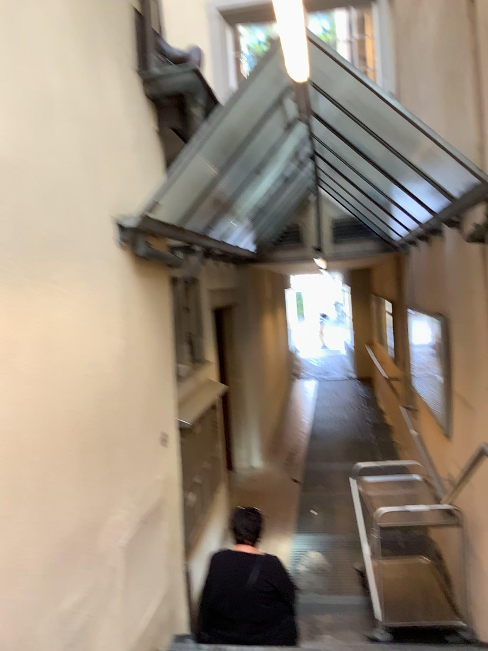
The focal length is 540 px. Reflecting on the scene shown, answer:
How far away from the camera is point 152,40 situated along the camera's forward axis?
2965 mm

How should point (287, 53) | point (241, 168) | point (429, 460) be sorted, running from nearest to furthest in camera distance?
1. point (287, 53)
2. point (241, 168)
3. point (429, 460)

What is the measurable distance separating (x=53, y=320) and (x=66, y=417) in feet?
1.23

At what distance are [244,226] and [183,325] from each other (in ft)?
3.24

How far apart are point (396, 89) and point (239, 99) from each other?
5.80 ft

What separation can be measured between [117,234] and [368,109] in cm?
137

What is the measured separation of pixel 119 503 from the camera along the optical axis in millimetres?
2502

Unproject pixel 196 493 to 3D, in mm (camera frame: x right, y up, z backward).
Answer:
(-376, -1296, -4141)

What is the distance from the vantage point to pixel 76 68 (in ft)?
7.41

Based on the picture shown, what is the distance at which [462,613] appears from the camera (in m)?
3.48

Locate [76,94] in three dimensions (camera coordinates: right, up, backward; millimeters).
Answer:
(-700, 952, -2250)

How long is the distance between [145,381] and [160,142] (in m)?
1.41

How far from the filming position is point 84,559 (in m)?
2.15

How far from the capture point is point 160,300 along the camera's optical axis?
10.5ft

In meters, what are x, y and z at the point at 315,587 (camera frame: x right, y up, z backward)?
(0.52, -1.97, -4.05)

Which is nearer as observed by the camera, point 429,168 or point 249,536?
point 429,168

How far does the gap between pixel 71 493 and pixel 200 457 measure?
2.24 metres

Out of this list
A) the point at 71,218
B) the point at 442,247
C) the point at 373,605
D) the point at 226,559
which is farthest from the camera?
the point at 442,247

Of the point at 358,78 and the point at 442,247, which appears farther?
the point at 442,247

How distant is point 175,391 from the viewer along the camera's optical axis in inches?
136

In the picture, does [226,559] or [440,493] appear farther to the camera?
[440,493]

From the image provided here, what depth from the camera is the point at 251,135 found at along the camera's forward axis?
3100 millimetres

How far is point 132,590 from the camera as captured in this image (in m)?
2.60
